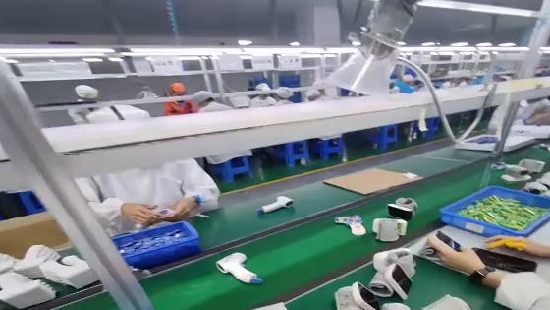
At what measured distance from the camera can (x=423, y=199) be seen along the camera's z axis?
118.4cm

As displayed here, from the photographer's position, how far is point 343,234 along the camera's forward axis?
3.089ft

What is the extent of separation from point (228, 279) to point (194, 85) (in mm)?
4427

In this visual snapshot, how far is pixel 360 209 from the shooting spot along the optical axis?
113.1 centimetres

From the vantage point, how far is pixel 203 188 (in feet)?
4.480

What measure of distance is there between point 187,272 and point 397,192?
95.8 centimetres

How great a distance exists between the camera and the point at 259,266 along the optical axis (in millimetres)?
769

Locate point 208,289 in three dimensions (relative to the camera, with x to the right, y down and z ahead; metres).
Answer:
(-0.169, 0.430, 0.689)

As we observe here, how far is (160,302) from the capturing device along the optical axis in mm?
664

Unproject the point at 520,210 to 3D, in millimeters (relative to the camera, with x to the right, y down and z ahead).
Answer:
(891, 248, 1046)

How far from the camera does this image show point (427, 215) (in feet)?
3.436

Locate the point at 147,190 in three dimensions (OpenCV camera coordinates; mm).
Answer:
(-521, 194, 1306)

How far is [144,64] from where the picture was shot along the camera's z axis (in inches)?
172.77

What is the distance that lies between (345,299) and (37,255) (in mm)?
931

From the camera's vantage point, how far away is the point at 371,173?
1.675 metres
